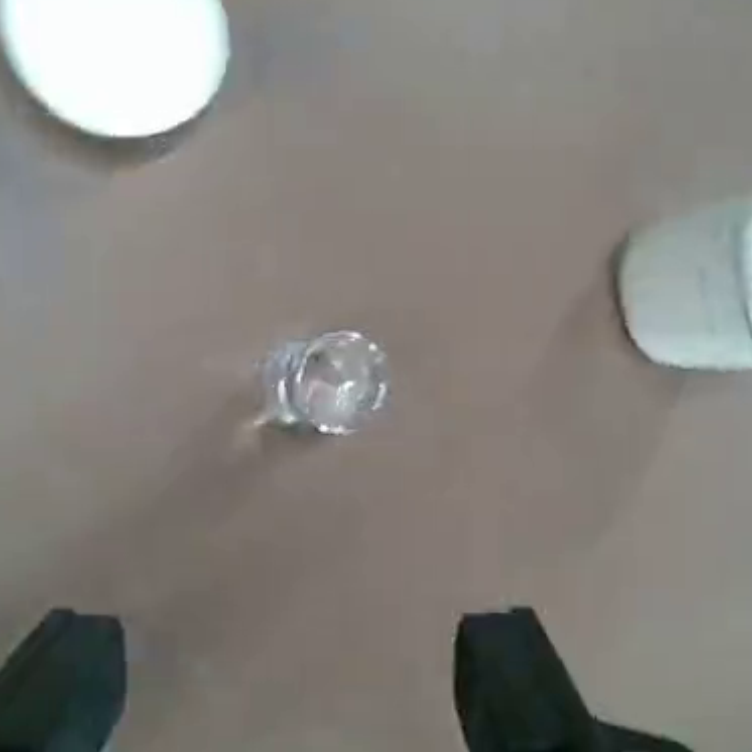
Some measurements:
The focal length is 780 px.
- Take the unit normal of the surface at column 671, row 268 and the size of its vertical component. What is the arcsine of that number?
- 6°
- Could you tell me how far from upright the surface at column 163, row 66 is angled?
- 53°
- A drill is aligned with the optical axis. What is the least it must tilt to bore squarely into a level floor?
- 30°
